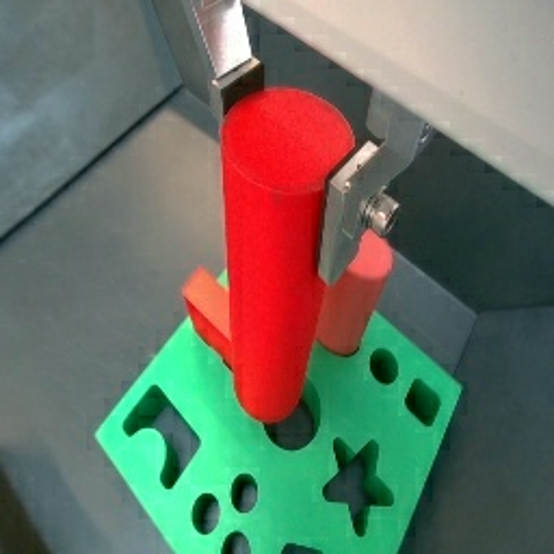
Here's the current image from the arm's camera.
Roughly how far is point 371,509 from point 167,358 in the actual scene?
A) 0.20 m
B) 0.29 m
A) 0.20 m
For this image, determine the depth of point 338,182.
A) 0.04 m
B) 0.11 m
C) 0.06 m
B) 0.11 m
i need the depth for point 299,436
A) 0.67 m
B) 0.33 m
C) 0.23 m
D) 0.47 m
B) 0.33 m
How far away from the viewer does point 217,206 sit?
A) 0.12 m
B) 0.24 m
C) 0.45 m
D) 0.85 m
C) 0.45 m
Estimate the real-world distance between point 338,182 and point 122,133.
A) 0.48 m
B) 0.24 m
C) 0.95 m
A) 0.48 m
